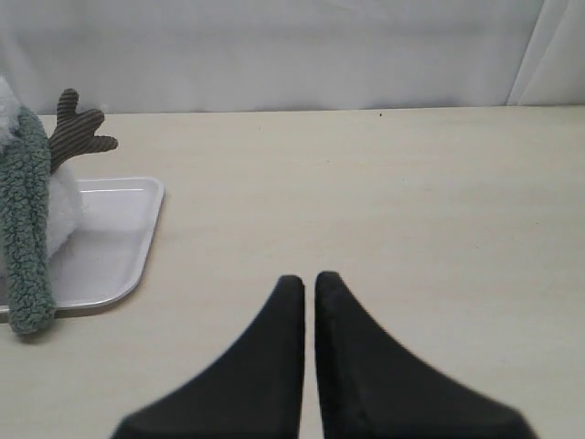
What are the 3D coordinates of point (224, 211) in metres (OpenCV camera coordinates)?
(-0.070, 0.011, 0.468)

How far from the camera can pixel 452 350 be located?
32.6 cm

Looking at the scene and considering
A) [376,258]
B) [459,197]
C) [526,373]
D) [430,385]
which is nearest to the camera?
[430,385]

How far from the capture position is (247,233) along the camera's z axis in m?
0.438

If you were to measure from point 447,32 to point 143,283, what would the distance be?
1.713 feet

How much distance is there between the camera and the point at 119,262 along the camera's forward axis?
40.0 cm

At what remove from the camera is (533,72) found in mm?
666

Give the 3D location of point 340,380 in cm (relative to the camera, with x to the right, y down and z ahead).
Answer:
(0.7, 2.7, 6.8)

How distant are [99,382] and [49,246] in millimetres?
126

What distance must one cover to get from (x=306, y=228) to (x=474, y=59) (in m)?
0.401

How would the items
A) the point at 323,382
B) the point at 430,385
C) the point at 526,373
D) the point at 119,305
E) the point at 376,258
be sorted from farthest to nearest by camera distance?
the point at 376,258 > the point at 119,305 > the point at 526,373 > the point at 323,382 > the point at 430,385

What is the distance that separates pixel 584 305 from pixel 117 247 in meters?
0.400

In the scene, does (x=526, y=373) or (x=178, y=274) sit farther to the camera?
(x=178, y=274)

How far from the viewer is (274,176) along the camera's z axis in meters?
0.528

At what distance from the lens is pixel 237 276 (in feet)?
1.274

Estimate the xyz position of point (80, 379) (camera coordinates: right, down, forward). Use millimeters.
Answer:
(-142, 120, 306)

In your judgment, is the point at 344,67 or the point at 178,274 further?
the point at 344,67

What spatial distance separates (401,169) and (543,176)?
6.35 inches

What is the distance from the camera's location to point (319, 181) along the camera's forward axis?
20.41 inches

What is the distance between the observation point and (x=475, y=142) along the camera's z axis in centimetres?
60.3

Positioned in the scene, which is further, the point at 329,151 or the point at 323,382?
the point at 329,151

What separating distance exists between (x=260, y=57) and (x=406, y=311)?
434mm

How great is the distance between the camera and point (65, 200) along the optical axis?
14.82 inches
